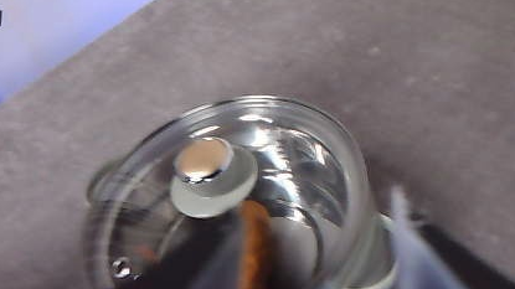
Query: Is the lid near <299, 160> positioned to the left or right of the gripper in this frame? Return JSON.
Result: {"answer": "left"}
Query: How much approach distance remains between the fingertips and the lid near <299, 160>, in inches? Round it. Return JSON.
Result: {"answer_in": 14}
